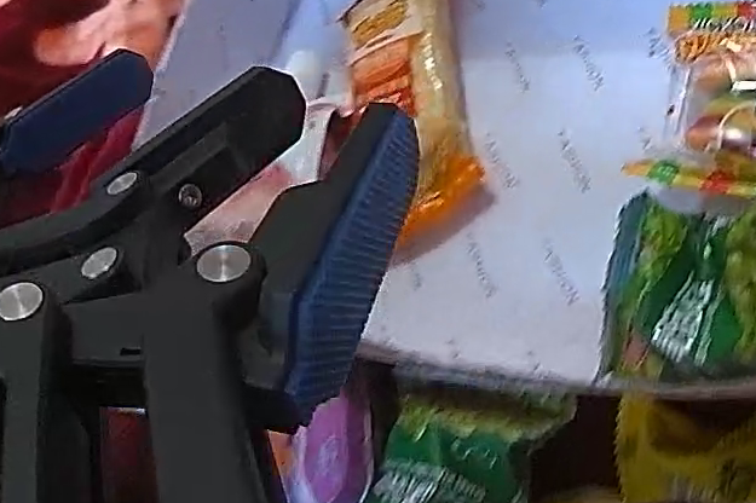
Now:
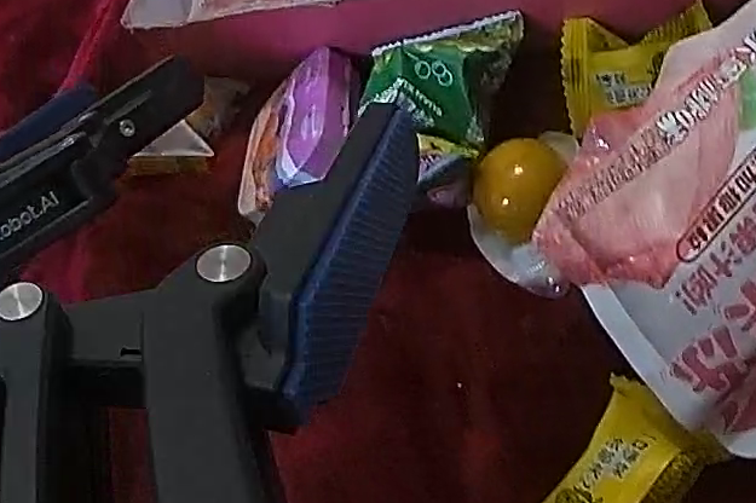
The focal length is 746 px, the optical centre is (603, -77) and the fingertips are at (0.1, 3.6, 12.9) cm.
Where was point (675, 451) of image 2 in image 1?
out of view
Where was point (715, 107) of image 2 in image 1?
out of view
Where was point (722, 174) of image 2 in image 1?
out of view
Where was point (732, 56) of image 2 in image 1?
out of view
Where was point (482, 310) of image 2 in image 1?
out of view
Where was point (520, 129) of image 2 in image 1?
[564, 480]
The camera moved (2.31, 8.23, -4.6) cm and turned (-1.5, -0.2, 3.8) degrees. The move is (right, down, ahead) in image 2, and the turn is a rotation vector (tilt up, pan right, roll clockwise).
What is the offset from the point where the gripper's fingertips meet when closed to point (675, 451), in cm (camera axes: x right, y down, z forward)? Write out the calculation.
In image 1: out of view, so can't triangulate
Depth ≈ 12.1 cm
Right of the camera ≈ 1.4 cm
Down from the camera ≈ 10.6 cm
From the fingertips = (right, down, depth) - fingertips = (1.4, 10.6, 12.1) - (0.1, 3.6, 12.9) = (1.3, 7.0, -0.8) cm
Would the fingertips close on that exact spot? no
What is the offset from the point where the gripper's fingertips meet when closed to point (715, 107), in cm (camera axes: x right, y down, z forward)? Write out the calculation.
In image 1: out of view, so can't triangulate
Depth ≈ 13.3 cm
Right of the camera ≈ 2.1 cm
Down from the camera ≈ 3.4 cm
From the fingertips = (right, down, depth) - fingertips = (2.1, 3.4, 13.3) - (0.1, 3.6, 12.9) = (2.0, -0.2, 0.4) cm
Would the fingertips close on that exact spot? yes
